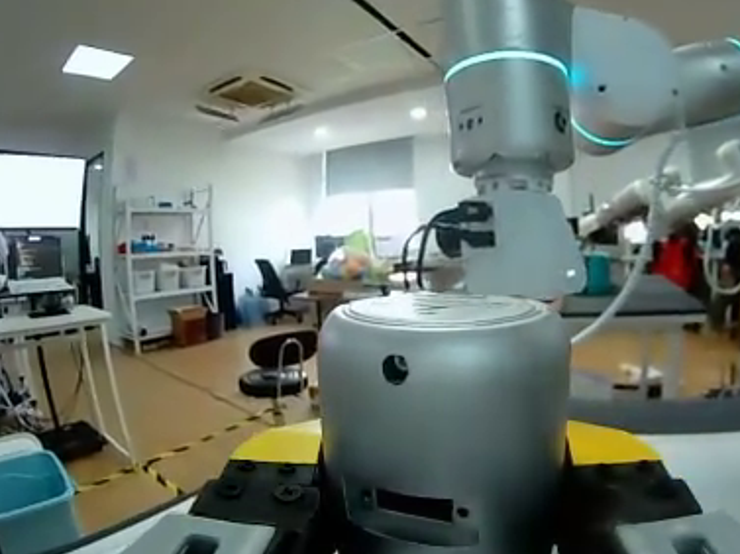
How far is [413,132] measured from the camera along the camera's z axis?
17.054 feet

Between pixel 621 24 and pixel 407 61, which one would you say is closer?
pixel 621 24

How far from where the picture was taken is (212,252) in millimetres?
4805

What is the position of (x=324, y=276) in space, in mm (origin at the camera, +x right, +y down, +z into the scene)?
(-246, -3, 2255)

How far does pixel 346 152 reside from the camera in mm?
5635

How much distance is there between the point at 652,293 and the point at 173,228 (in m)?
4.914

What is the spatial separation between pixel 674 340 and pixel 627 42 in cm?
113.7

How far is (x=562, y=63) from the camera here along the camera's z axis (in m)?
0.252

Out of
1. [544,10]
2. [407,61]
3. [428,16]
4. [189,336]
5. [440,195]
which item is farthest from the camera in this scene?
[440,195]

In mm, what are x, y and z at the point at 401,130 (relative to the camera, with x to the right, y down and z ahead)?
(367, -1886, 5141)

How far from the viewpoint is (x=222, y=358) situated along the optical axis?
3.646 metres

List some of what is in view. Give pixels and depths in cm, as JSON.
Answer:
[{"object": "probe", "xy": [444, 490], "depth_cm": 6.8}]

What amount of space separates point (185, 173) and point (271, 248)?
1.687 metres

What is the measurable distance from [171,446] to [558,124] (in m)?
2.289

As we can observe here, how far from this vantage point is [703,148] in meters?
3.416

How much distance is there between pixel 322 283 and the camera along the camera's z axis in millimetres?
2188

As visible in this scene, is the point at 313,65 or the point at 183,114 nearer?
the point at 313,65

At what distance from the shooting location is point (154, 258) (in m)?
4.351
